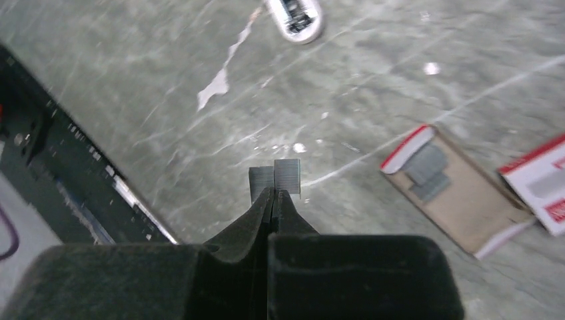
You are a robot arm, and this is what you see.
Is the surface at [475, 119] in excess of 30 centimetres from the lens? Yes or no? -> No.
